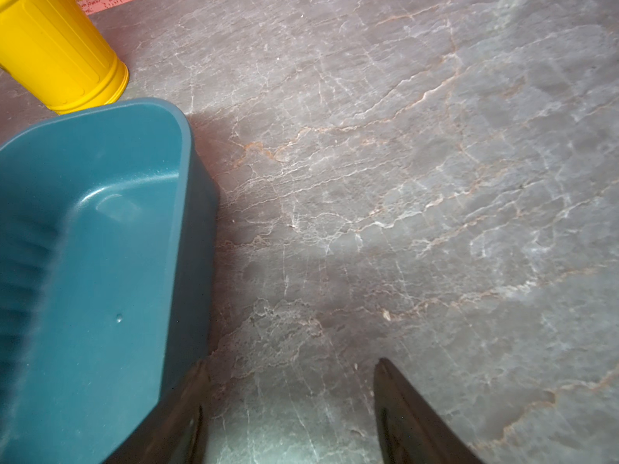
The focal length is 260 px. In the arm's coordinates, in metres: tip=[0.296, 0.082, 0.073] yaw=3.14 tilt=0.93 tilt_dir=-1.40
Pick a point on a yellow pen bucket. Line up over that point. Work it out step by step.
Yellow pen bucket: pixel (40, 39)
Spot straight below the gripper: (312, 371)
Gap right in the picture ≈ -0.215 m
Gap up in the picture ≈ 0.235 m
Picture right, in the arm's axes = (cos(yaw), sin(yaw)) = (cos(3.14), sin(3.14)) = (-1.000, 0.002)
Picture up, in the arm's axes = (-sin(yaw), cos(yaw)) = (-0.002, -1.000)
Move = gap right × picture right + gap up × picture up = -0.215 × (-1.000, 0.002) + 0.235 × (-0.002, -1.000) = (0.215, -0.235) m
Goal = tip + move = (0.296, 0.082) + (0.215, -0.235) = (0.511, -0.153) m
Length of the move = √(0.215² + (-0.235)²) = 0.319 m
Lined up already (within 0.02 m)? 0.319 ≥ 0.02, so no
